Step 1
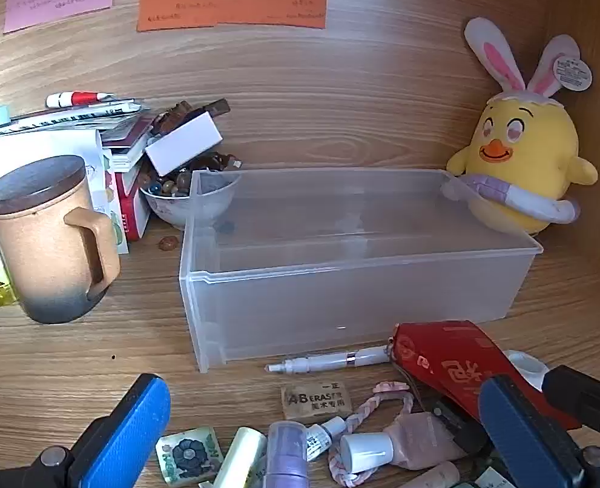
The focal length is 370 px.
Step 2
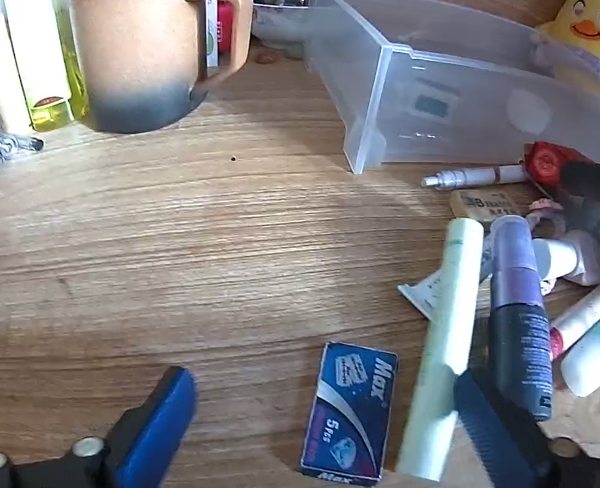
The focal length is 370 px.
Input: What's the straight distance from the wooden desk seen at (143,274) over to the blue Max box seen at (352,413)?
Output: 10.6 centimeters
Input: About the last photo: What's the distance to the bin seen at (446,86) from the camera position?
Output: 17.0 centimeters
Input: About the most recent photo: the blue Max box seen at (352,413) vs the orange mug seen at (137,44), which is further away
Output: the orange mug
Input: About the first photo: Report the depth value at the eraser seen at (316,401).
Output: 20.2 centimeters
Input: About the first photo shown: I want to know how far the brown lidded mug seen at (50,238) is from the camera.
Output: 21.8 centimeters
